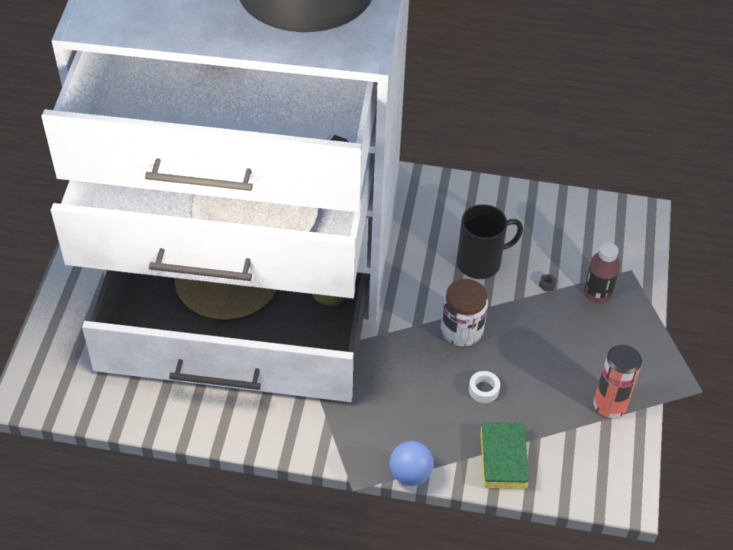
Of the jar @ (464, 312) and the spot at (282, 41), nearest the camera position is the spot at (282, 41).
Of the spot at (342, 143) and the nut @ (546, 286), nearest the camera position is the spot at (342, 143).
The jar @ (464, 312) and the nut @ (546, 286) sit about 0.7ft from each other.
